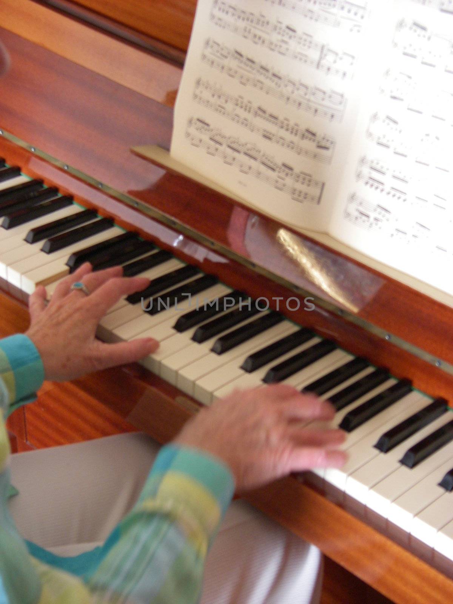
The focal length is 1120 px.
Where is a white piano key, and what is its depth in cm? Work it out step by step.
Position in the image: (202, 352)
Opposite edges: (162, 368), (293, 323)
Size in the image = √((293 - 162)² + (368 - 323)²) = 139 px
Real size ≈ 13.3 cm
Distance = focal length · real size / size in the image = 1120 · 13.3 / 139 = 107.2 cm
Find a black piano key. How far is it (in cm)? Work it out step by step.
Position in the image: (299, 362)
Opposite edges: (262, 380), (334, 342)
Size in the image = √((334 - 262)² + (380 - 342)²) = 81 px
Real size ≈ 7.8 cm
Distance = focal length · real size / size in the image = 1120 · 7.8 / 81 = 107.9 cm
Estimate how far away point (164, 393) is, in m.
1.060
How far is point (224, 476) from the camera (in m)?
0.868
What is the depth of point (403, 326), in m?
1.040
